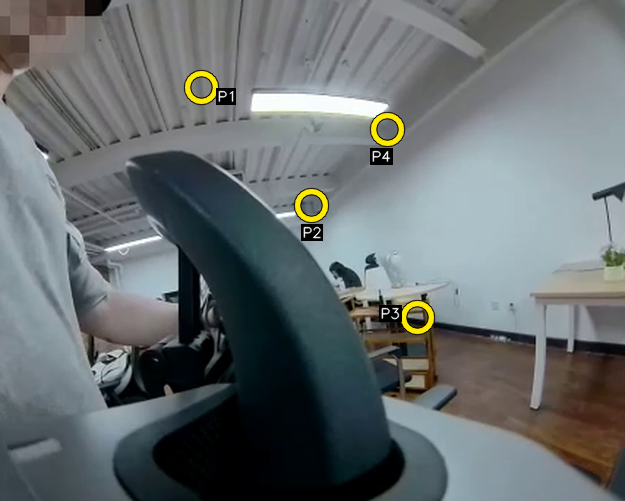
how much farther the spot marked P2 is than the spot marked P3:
2.15 meters.
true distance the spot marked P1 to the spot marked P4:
2.33 meters.
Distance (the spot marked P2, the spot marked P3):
3.37 meters.
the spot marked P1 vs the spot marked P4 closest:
The spot marked P1.
